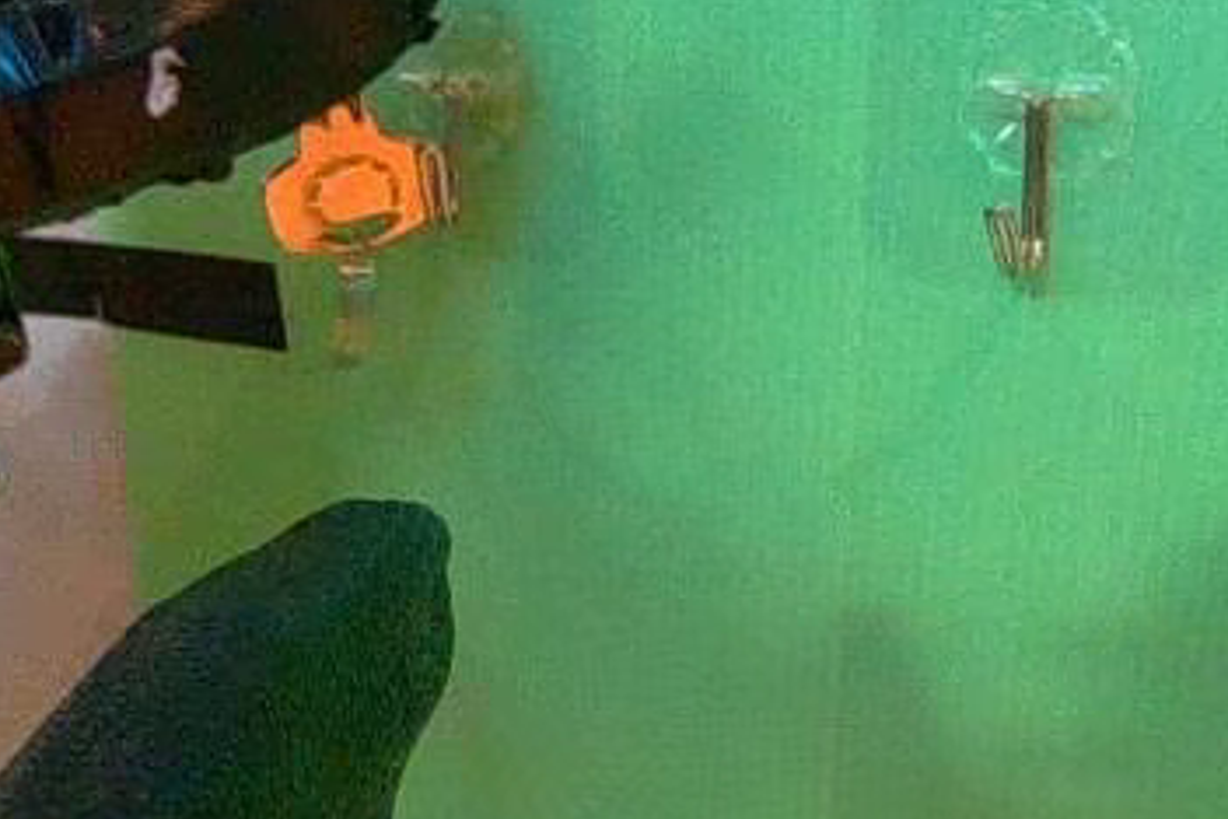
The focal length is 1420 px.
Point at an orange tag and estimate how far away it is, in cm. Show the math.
Location: (358, 187)
Edges: (269, 212), (431, 147)
Span in pixels = √((431 − 269)² + (212 − 147)²) = 175 px
Actual span ≈ 2.8 cm
Depth = focal length × actual span / span in pixels = 1420 × 2.8 / 175 = 22.7 cm
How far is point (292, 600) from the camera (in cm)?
8.4
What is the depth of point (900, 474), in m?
0.239
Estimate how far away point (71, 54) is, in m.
0.180
